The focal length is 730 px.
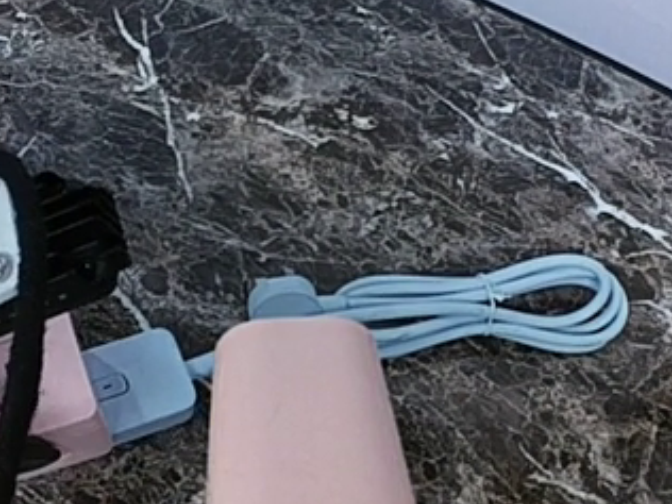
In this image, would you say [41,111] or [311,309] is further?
[41,111]

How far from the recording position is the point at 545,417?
387 mm

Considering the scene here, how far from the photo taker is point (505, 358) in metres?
0.402

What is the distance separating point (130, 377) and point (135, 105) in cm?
19.1

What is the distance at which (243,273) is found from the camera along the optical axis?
0.399m

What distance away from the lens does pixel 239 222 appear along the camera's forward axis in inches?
16.29

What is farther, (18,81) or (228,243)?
(18,81)

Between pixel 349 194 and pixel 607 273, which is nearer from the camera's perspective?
pixel 607 273

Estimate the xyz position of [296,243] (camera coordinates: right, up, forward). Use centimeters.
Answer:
(-2.2, 0.5, 41.4)

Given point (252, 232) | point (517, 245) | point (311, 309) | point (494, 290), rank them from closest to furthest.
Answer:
point (311, 309) → point (494, 290) → point (252, 232) → point (517, 245)

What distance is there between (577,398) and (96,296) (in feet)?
0.979

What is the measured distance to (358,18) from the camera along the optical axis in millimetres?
519

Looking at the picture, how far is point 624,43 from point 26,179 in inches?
20.41

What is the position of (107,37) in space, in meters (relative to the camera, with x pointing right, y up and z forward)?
(-0.157, 0.145, 0.467)

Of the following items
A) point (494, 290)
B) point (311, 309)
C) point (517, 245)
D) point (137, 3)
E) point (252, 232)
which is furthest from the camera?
point (137, 3)

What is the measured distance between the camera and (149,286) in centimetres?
38.4

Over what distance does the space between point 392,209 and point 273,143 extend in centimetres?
8.4

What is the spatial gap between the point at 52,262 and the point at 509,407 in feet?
0.921

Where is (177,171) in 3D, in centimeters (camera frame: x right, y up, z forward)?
(-9.4, 4.7, 42.4)

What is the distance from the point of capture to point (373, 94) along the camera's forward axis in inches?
19.03

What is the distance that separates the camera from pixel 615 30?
55.2 centimetres

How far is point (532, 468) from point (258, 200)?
21.6 centimetres

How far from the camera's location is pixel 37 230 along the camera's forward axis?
0.573 feet
